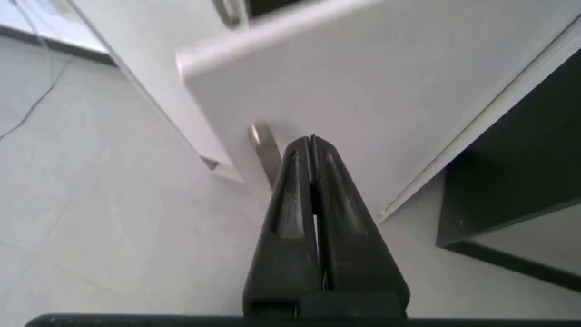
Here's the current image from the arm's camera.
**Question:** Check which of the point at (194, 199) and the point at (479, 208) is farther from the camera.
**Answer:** the point at (194, 199)

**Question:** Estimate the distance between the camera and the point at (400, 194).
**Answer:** roughly 61.6cm

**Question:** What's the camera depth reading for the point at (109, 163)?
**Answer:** roughly 108.1cm

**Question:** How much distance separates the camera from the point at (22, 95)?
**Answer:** roughly 122.2cm

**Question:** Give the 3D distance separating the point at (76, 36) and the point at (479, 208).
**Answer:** roughly 142.8cm

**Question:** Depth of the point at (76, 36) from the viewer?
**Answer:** roughly 112.0cm

